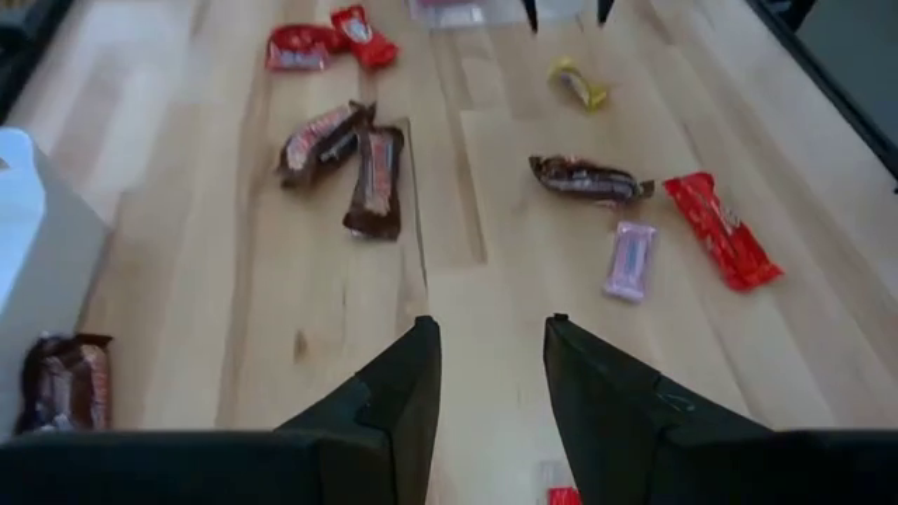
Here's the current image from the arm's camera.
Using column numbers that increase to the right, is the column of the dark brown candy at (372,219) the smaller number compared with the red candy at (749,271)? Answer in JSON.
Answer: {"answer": "yes"}
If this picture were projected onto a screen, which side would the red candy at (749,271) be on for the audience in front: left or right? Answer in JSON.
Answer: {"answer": "right"}
